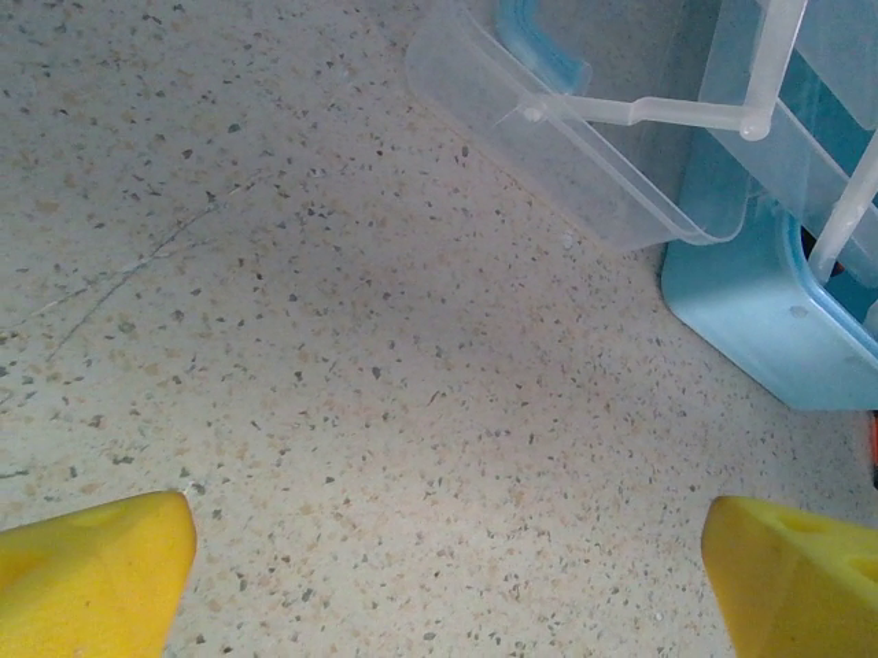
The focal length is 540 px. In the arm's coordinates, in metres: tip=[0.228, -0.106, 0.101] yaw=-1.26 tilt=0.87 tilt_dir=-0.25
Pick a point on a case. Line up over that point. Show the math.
Case: at (762, 315)
Where the gripper would land: (295, 492)
Error right in the picture ≈ 0.196 m
Error up in the picture ≈ 0.075 m
Picture right, in the arm's axes = (cos(yaw), sin(yaw)) = (cos(-1.26), sin(-1.26)) = (0.306, -0.952)
Picture up, in the arm's axes = (-sin(yaw), cos(yaw)) = (0.952, 0.306)
Move = error right × picture right + error up × picture up = 0.196 × (0.306, -0.952) + 0.075 × (0.952, 0.306) = (0.131, -0.164) m
Target = tip + move = (0.228, -0.106) + (0.131, -0.164) = (0.359, -0.270) m
Length of the move = √(0.131² + (-0.164)²) = 0.210 m
Lined up already (within 0.02 m)? 0.210 ≥ 0.02, so no
